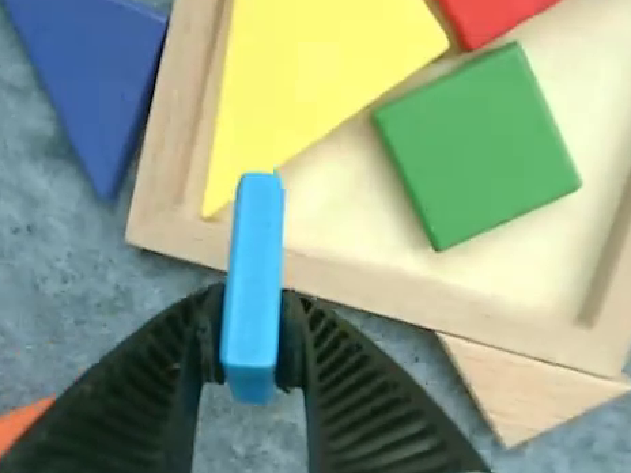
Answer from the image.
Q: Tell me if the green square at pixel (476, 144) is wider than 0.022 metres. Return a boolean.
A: true
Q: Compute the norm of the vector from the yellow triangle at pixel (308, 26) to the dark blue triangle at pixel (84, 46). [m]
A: 0.051 metres
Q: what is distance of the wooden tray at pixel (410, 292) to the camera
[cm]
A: 14.3 centimetres
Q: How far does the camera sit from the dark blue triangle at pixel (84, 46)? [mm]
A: 141 millimetres
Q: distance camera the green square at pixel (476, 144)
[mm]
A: 135 millimetres
